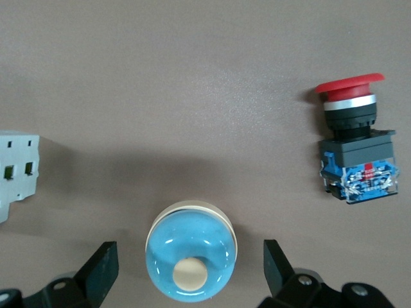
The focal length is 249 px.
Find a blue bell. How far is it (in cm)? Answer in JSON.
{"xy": [191, 260], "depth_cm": 14.2}
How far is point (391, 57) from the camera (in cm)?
17.3
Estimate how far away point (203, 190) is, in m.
0.178
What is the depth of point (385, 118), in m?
0.177
